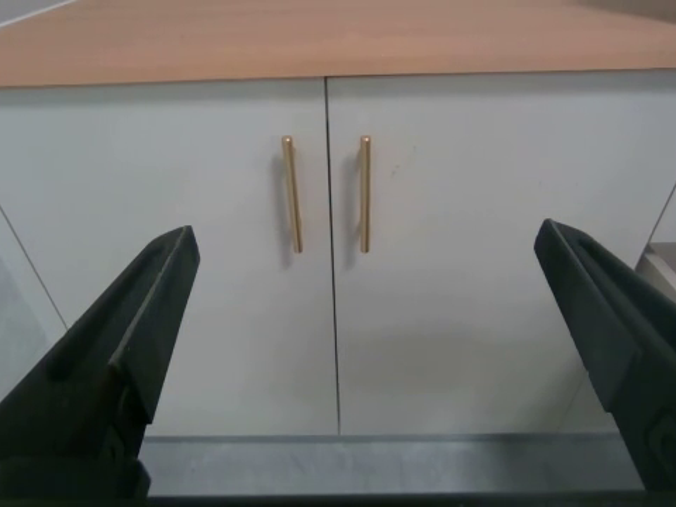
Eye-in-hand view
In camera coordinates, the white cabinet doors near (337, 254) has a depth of 59.8 cm.
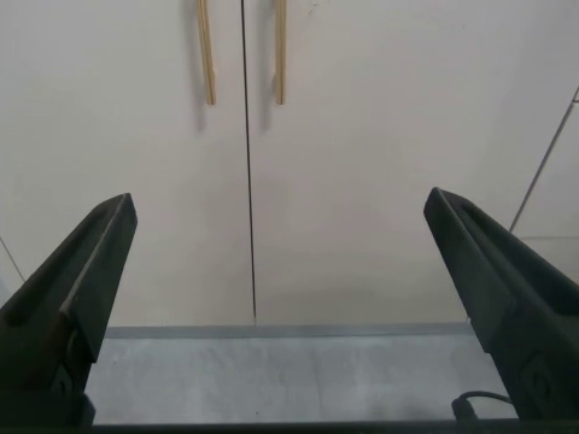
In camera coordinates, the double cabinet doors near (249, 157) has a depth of 53.6 cm.
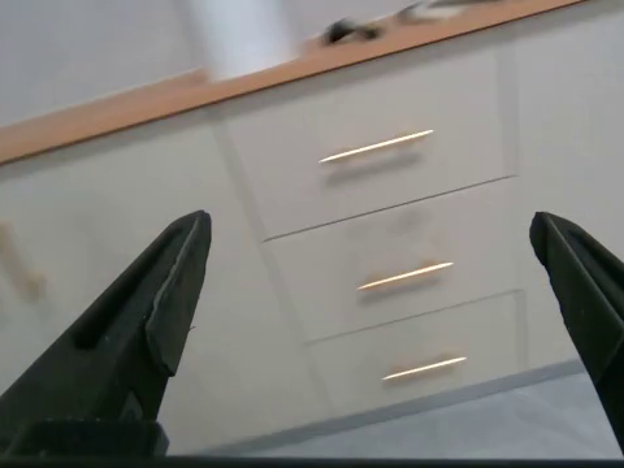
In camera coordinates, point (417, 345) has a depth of 84.8 cm.
